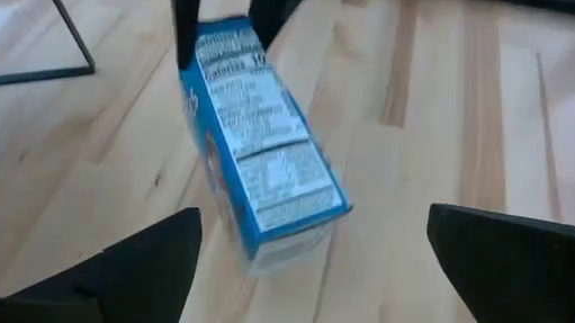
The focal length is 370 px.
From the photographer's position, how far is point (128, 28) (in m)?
0.41

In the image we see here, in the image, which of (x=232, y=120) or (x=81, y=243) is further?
(x=81, y=243)

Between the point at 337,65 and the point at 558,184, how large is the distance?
23.5cm

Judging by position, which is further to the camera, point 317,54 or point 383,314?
point 317,54

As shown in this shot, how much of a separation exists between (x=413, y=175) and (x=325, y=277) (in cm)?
12.4

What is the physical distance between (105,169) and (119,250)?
272 mm

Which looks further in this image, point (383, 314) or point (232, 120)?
point (383, 314)

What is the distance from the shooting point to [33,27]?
393 millimetres

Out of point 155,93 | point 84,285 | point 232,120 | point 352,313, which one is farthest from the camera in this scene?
point 155,93

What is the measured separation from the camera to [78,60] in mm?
376

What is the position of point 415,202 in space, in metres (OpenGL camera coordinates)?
(0.110, -0.035, -0.316)

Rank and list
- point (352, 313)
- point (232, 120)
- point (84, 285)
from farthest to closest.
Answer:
point (352, 313) > point (232, 120) > point (84, 285)

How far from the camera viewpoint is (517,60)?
0.41 m

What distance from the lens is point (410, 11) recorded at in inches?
17.58

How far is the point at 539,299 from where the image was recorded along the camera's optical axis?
66 mm

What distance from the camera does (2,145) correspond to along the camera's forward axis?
1.051 ft

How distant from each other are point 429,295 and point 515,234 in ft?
0.75

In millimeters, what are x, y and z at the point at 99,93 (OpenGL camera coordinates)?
(-188, 67, -358)

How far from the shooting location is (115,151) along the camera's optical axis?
0.33 meters

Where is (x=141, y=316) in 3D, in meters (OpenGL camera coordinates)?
(-0.030, -0.031, -0.073)

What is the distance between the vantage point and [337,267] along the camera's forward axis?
0.28 metres

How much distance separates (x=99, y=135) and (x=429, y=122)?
31.6 cm

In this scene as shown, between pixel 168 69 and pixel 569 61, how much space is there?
44.6 centimetres
